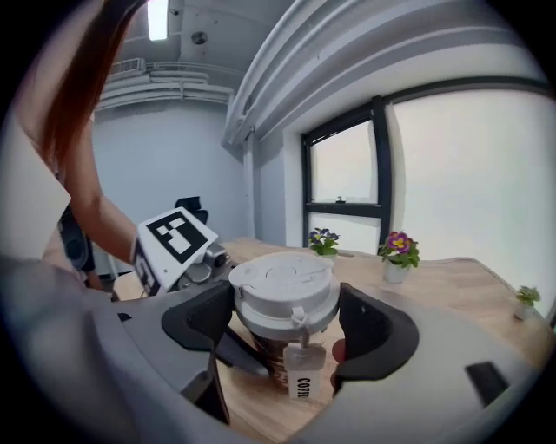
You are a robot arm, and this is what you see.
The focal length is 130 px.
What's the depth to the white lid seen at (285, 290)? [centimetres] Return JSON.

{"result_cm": 7.3}

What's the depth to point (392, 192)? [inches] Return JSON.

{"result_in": 29.7}

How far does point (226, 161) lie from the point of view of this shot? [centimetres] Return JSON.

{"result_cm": 195.2}

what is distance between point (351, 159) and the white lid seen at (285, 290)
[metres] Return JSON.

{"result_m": 1.283}

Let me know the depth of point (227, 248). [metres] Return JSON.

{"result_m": 0.700}

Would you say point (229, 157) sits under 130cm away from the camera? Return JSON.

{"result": false}

